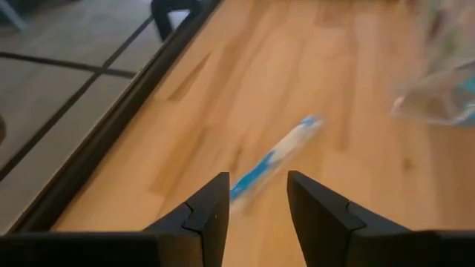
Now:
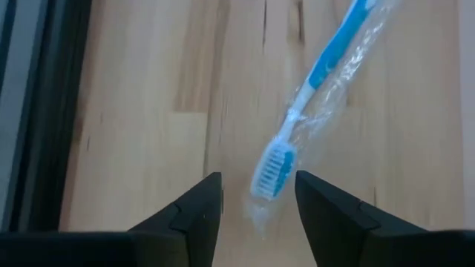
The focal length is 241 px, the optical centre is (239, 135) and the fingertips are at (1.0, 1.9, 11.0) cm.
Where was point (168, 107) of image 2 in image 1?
[144, 189]
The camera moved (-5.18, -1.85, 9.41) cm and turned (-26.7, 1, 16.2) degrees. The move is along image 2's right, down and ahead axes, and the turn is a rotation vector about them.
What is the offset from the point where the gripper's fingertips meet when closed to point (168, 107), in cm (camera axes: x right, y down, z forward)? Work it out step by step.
In image 1: (144, 189)
Lens distortion: small
With the camera's turn undone = (144, 189) rotated by (26.7, -1, -16.2) degrees = (144, 101)
Parallax in x = 144 − 168 = -24 px
Pixels from centre = 144 − 239 = -95 px
Depth = (focal length × move right − pixels from centre × move ahead) ÷ parallax = (241 × (-5.18) − (-95) × 9.41) ÷ (-24) = (-1248.38 − (-893.95)) ÷ (-24) = -354.43 ÷ (-24) = 14.8 cm
Right of the camera = (x − centre x) × depth ÷ focal length = (168 − 239) × 14.8 ÷ 241 = -4.4 cm
Down from the camera = (y − centre y) × depth ÷ focal length = (107 − 135) × 14.8 ÷ 241 = -1.7 cm
From the fingertips = (right, down, depth) − fingertips = (-4.4, -1.7, 14.8) − (1.0, 1.9, 11.0) = (-5.4, -3.6, 3.8) cm
Would closing now pinch that exact spot? no
